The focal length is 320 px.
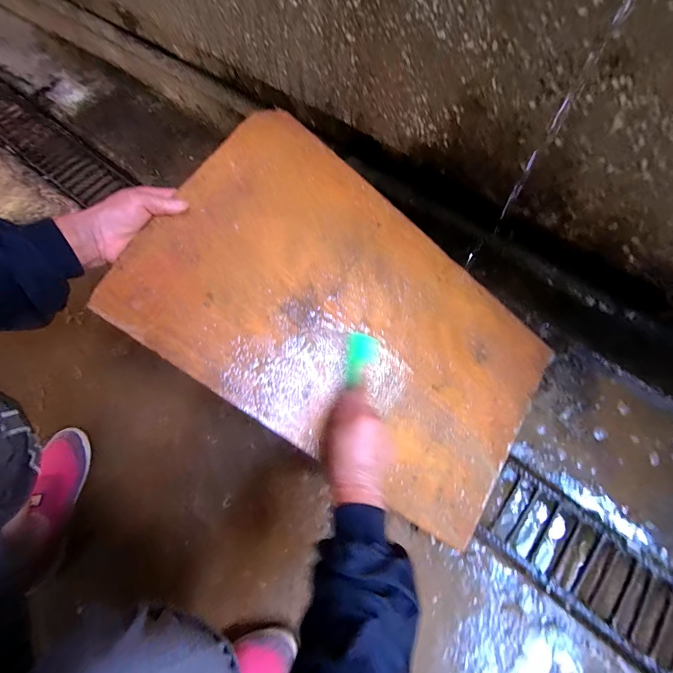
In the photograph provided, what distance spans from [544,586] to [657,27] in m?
0.642

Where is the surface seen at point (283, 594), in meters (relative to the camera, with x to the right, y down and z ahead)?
(-0.079, 0.383, 0.482)

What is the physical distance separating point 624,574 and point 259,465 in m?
0.581

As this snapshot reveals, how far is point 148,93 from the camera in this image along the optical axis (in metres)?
0.928

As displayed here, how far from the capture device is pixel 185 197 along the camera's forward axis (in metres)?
0.412

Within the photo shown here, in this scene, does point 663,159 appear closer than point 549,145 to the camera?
Yes

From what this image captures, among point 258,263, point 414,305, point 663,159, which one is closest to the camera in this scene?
point 663,159

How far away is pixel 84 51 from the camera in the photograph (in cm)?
98.3

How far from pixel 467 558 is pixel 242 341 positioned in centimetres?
46.1

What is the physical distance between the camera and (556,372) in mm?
587

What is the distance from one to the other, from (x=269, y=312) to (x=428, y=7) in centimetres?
34.8

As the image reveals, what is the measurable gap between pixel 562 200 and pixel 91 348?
2.660 feet

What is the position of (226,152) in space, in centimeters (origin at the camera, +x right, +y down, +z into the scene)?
(-14.9, -24.8, 43.7)

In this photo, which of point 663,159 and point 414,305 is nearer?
point 663,159

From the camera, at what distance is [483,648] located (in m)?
0.448

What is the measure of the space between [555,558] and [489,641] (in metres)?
0.153

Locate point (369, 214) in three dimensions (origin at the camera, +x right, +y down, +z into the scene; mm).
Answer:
(49, -185, 491)

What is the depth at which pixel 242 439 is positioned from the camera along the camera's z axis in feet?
1.886

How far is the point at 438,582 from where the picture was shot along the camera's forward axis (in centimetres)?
47.7

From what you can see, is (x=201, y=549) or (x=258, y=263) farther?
(x=201, y=549)

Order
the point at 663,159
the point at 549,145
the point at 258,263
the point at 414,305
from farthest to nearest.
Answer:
the point at 414,305, the point at 258,263, the point at 549,145, the point at 663,159

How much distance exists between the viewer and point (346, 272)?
46.7 centimetres

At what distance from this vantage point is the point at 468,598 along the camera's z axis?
468 millimetres
